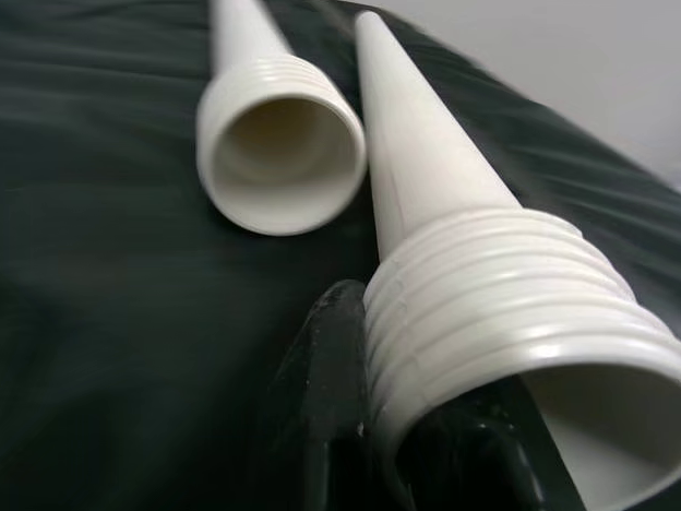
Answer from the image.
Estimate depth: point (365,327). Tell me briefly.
About 7.2 centimetres from the camera.
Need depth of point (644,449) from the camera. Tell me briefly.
I'd estimate 6.9 centimetres.
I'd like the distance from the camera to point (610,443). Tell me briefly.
The depth is 7.3 centimetres.
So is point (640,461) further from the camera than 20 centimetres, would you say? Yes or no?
No.
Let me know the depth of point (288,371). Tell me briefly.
Roughly 6.4 centimetres.
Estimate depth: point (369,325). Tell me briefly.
Depth: 7.4 centimetres.
